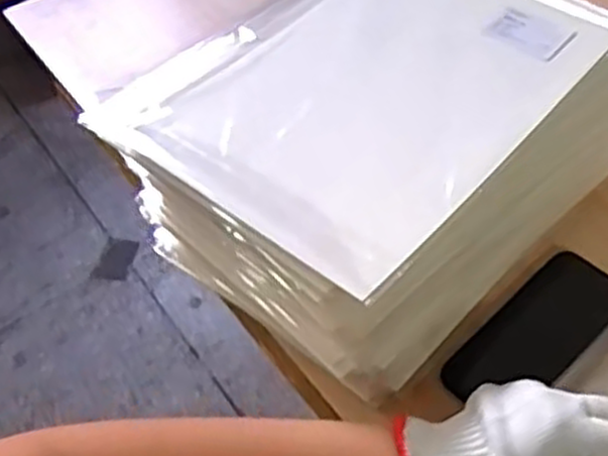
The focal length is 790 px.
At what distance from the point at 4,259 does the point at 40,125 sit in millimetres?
372

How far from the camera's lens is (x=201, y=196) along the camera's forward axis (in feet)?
1.658

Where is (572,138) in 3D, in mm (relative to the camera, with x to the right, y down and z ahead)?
(186, -62, 534)

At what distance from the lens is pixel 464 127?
520mm

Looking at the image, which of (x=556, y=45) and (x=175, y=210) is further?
(x=175, y=210)

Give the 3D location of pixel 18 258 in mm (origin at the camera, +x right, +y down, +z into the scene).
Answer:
(-583, 63, 1725)

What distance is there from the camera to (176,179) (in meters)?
0.517

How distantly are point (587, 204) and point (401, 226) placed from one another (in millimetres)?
222

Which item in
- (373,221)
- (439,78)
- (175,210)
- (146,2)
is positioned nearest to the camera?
(373,221)

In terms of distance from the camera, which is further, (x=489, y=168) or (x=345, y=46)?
(x=345, y=46)

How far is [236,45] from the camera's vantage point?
0.585 m

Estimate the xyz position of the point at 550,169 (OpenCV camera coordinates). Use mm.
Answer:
(173, -41, 543)

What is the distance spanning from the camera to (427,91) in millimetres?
544

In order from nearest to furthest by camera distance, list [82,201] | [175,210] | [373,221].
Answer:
[373,221], [175,210], [82,201]

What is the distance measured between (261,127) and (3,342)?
4.082 feet

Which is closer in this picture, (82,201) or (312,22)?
(312,22)

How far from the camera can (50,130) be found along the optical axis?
6.338ft

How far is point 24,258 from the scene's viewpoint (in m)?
1.724

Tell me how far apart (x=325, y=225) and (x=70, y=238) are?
1.350 m

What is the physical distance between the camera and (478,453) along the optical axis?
42.1cm

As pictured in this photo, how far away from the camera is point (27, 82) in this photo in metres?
2.269

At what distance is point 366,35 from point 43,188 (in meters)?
1.399

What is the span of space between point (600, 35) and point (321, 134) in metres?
0.217
